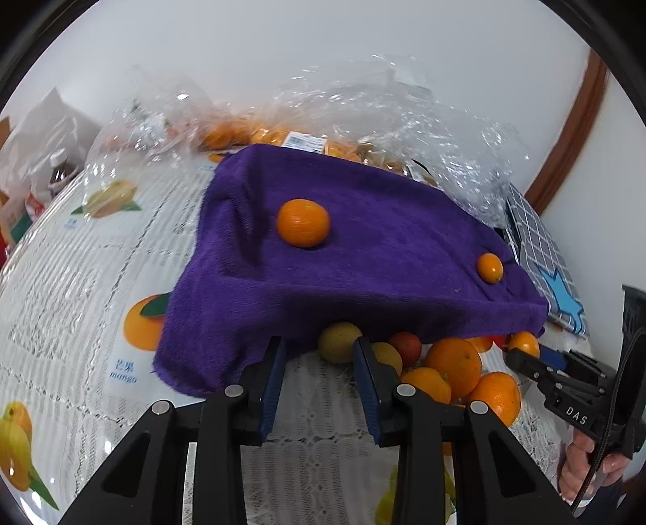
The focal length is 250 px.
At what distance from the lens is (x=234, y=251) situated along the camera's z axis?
0.135 m

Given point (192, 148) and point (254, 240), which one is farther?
point (192, 148)

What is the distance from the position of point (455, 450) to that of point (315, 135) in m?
0.381

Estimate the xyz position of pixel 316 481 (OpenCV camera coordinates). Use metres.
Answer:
(-0.001, 0.096, 0.090)

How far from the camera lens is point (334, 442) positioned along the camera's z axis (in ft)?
0.350

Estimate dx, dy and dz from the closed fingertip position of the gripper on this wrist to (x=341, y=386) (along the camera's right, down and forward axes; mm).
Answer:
(13, 25, 0)

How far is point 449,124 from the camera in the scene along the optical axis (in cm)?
29.4

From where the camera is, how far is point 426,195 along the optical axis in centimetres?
30.5

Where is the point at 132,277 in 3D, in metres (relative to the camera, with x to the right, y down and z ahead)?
(-0.126, -0.002, 0.133)

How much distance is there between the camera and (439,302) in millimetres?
143

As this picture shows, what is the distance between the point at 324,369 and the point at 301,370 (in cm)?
1.3

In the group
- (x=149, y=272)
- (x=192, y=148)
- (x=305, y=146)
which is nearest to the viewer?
(x=149, y=272)

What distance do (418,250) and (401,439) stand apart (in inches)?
8.11

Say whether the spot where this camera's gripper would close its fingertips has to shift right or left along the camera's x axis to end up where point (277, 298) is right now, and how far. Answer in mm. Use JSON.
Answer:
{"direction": "left", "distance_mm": 19}

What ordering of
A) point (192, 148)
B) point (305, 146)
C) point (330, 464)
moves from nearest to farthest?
point (330, 464) → point (192, 148) → point (305, 146)

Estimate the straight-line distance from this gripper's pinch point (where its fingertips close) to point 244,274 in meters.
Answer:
0.056

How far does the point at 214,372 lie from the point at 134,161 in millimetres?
248

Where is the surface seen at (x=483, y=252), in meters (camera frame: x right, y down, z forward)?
(0.228, -0.039, 0.287)

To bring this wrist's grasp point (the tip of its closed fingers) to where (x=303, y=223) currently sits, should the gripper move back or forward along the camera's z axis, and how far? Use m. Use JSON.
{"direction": "forward", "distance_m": 0.044}

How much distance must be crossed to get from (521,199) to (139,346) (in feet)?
2.098

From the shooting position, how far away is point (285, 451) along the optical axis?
98 mm

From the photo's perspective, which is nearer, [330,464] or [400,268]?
[330,464]

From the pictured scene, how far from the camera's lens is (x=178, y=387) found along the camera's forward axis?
9.1cm

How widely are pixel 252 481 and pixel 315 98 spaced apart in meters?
0.447

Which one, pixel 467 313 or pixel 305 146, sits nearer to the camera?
pixel 467 313

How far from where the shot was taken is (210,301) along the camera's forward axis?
10.8 cm

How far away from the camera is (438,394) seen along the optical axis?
10.6 cm
